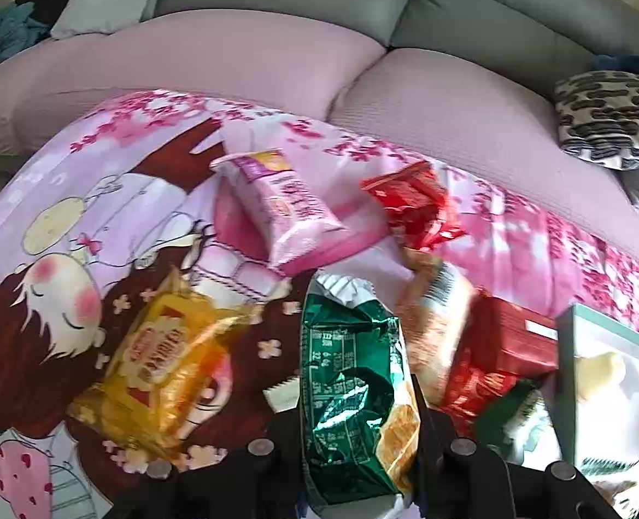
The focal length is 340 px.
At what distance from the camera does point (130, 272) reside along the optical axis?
0.211m

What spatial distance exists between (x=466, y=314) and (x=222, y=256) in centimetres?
16.8

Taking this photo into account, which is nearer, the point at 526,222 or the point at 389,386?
the point at 389,386

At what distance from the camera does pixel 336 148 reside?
12.86 inches

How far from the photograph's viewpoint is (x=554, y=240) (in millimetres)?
298

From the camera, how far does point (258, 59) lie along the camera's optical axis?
49.1cm

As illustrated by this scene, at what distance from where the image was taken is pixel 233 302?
0.212 meters

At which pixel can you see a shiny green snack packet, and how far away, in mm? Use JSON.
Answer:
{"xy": [352, 392], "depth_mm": 73}

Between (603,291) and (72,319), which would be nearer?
(72,319)

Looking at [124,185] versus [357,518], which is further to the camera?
[124,185]

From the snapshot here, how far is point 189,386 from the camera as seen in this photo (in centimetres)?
15.8

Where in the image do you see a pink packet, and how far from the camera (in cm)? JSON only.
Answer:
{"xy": [287, 208], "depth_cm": 22.7}

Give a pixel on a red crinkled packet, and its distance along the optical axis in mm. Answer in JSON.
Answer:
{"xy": [413, 202], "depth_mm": 239}

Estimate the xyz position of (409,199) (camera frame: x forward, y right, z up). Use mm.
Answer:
(238, 65, 45)

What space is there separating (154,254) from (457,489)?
8.97 inches

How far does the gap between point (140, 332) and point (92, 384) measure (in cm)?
6.9

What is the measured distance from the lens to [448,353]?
173 mm

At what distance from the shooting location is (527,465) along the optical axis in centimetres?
13.4

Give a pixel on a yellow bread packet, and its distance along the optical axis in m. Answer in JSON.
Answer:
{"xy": [161, 366], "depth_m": 0.137}

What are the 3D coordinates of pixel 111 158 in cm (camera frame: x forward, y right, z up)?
(27.7, -20.8, 10.5)

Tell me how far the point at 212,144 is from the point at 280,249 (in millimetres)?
156
